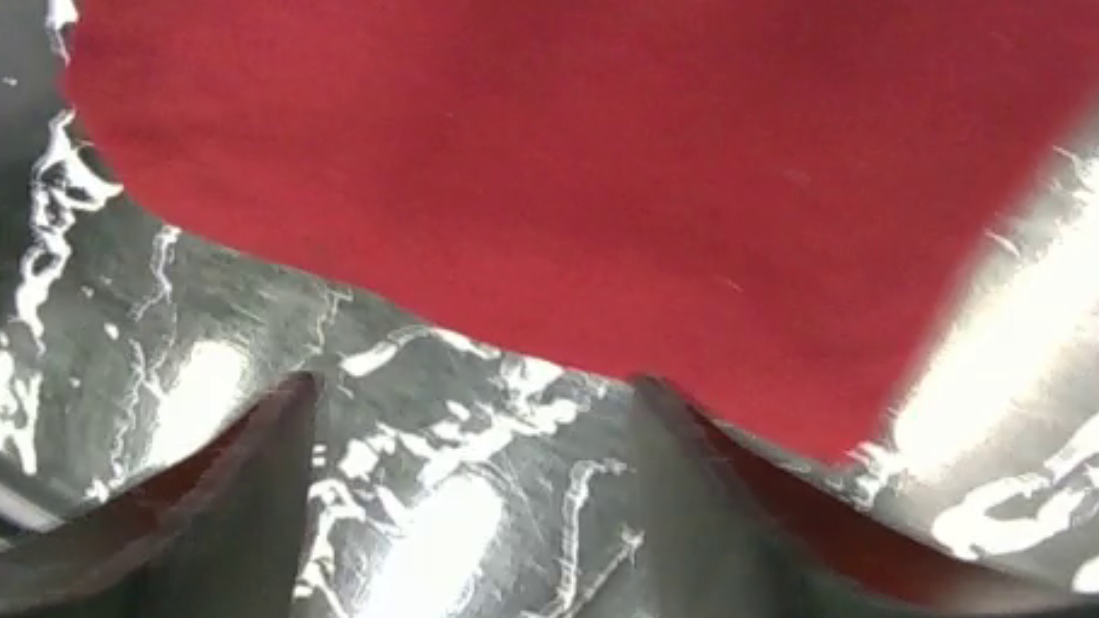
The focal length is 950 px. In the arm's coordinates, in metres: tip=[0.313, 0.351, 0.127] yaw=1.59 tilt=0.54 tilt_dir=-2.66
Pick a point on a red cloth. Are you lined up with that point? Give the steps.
Red cloth: pixel (630, 27)
Going straight down, the gripper lands at: (569, 220)
Offset right in the image ~ 0.013 m
Offset up in the image ~ 0.046 m
Image right, in the arm's axes = (cos(yaw), sin(yaw)) = (cos(1.59), sin(1.59)) = (-0.019, 1.000)
Image up, in the arm's axes = (-sin(yaw), cos(yaw)) = (-1.000, -0.019)
Move = offset right * image right + offset up * image up = 0.013 * (-0.019, 1.000) + 0.046 * (-1.000, -0.019) = (-0.046, 0.012) m
Goal = tip + move = (0.313, 0.351) + (-0.046, 0.012) = (0.267, 0.363) m
Length of the move = sqrt((-0.046)**2 + 0.012**2) = 0.048 m
Lined up (within 0.02 m)? 0.048 >= 0.02, so no
